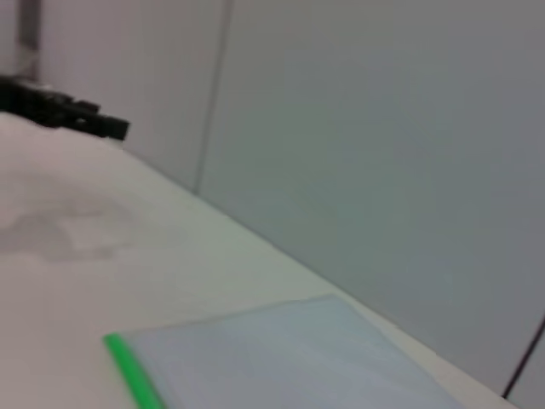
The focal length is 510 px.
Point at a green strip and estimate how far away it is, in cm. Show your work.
Position in the image: (140, 387)
Endpoints: (124, 378), (142, 368)
Span in pixels = √((142 − 124)² + (378 − 368)²) = 21 px
Real span ≈ 1.4 cm
Distance = focal length × real span ÷ span in pixels = 510 × 1.4 ÷ 21 = 34.0 cm
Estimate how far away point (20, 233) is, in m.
0.490
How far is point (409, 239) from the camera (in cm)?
49.6
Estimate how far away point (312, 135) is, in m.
0.548
